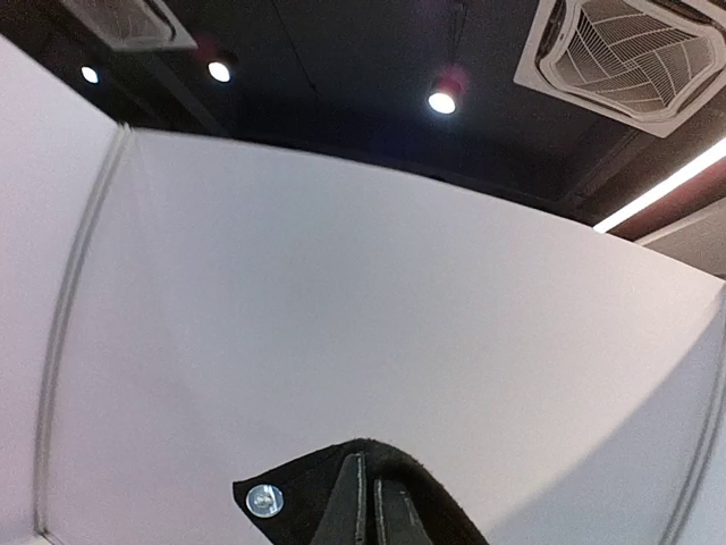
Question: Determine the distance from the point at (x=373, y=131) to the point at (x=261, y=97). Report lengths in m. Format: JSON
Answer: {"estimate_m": 0.922}

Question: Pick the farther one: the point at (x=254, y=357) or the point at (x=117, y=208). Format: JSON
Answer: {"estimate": "point at (x=117, y=208)"}

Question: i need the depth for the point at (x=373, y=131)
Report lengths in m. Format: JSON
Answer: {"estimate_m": 2.864}

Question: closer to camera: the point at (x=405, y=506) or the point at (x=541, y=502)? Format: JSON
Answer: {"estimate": "point at (x=405, y=506)"}

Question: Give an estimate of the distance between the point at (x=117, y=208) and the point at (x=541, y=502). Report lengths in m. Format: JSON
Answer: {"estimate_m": 0.904}

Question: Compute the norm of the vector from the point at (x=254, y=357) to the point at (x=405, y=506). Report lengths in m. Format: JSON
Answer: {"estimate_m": 0.534}

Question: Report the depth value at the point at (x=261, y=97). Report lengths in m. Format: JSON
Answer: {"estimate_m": 2.729}

